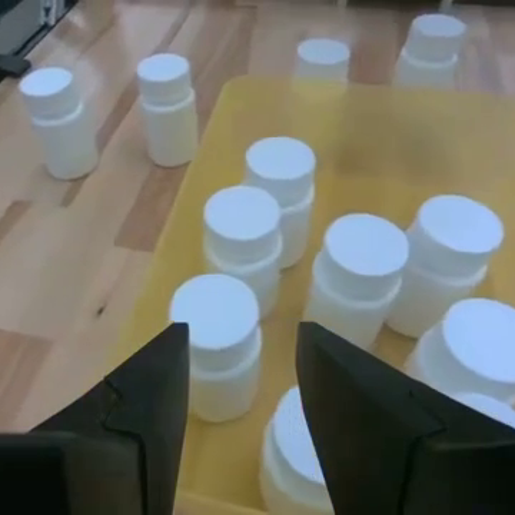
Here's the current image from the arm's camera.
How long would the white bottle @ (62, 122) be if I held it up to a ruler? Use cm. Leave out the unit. 7.6
